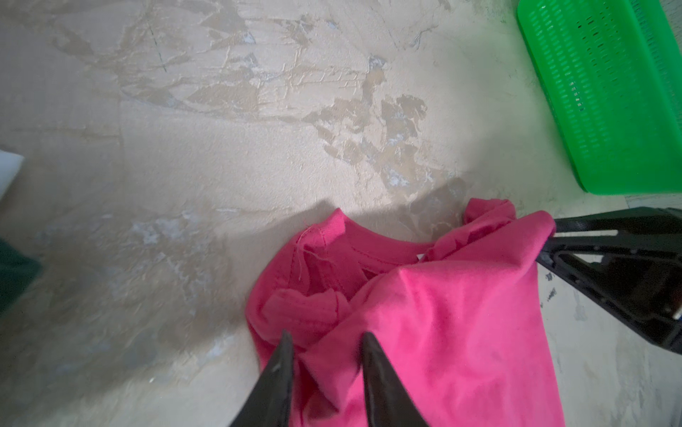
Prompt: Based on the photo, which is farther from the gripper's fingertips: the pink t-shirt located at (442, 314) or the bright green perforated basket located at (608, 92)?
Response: bright green perforated basket

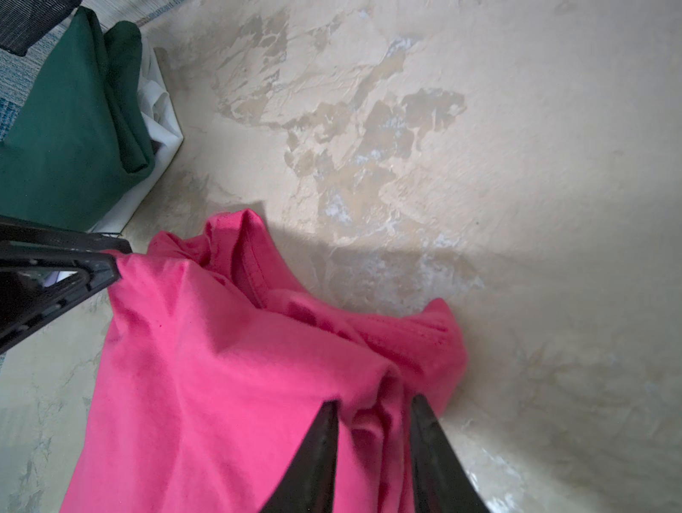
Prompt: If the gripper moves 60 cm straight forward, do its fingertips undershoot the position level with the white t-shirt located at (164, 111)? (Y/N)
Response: N

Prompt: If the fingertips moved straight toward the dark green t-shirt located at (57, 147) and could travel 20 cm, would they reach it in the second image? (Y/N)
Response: N

